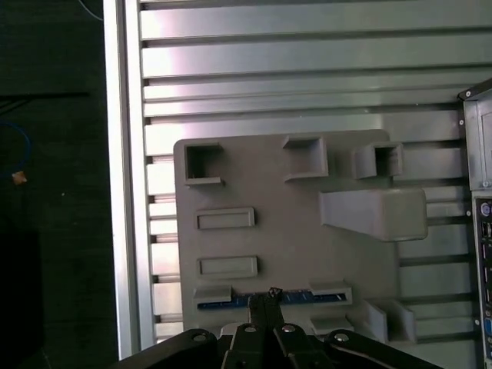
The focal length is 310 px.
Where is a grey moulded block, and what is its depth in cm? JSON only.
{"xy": [378, 159], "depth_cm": 29.3}
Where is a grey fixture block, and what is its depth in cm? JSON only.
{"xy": [390, 214], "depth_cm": 16.2}
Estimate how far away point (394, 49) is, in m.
0.313
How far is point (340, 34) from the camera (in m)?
0.315
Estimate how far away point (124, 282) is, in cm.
30.0
